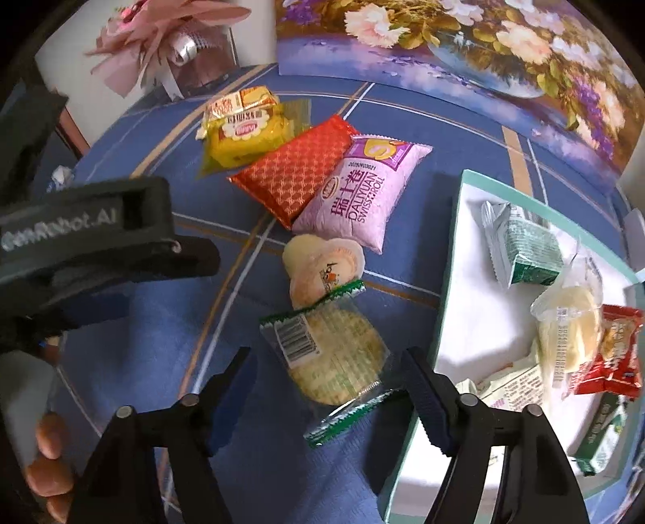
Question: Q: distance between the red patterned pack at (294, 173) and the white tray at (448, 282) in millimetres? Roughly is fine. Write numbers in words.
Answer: one hundred twenty-seven millimetres

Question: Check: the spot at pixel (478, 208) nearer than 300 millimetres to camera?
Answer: yes

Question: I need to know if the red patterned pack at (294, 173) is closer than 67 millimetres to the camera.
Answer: no

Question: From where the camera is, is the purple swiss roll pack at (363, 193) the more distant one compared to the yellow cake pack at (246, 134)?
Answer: no

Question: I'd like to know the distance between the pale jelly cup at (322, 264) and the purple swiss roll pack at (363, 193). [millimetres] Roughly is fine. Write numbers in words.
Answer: fifty-two millimetres

